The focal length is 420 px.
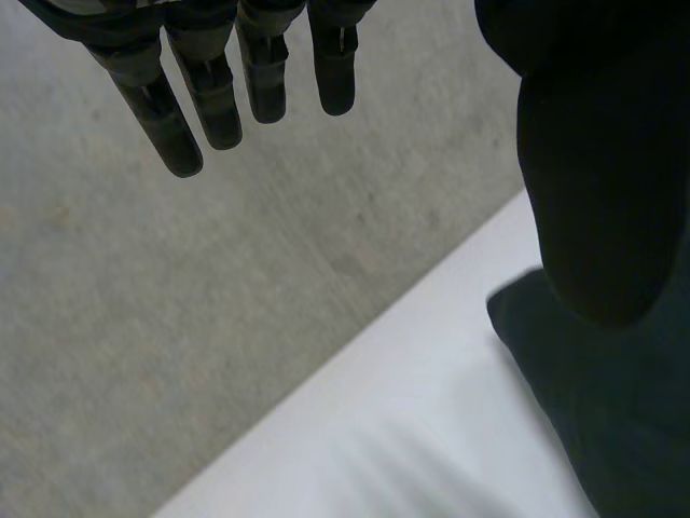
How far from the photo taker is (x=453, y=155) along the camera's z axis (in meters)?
0.766

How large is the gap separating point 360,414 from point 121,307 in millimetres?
359

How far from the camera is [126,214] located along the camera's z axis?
1.922ft

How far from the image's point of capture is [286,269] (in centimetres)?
66.3

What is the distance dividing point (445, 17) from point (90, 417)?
861 millimetres

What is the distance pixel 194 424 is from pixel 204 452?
4.5 cm

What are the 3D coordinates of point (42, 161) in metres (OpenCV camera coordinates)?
(-0.399, -0.133, 0.551)

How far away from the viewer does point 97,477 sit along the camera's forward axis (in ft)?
1.889

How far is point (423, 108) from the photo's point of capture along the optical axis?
744 mm

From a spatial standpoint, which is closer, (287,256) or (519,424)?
(519,424)

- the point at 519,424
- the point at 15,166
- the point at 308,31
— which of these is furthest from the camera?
the point at 308,31

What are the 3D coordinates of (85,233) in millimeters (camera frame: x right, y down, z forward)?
(-353, -39, 569)

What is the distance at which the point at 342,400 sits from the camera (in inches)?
22.12

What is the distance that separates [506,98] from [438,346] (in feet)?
1.730

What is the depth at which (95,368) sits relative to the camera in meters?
0.575

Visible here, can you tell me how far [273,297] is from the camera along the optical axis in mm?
656

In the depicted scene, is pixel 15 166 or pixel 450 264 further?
pixel 450 264

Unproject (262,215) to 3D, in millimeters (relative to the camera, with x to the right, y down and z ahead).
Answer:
(-128, -73, 650)

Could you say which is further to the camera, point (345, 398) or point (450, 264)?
point (450, 264)

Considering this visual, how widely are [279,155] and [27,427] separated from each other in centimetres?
50.6

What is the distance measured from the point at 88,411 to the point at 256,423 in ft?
0.752

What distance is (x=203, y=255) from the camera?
0.621m

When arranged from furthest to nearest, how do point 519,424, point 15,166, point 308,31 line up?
1. point 308,31
2. point 15,166
3. point 519,424
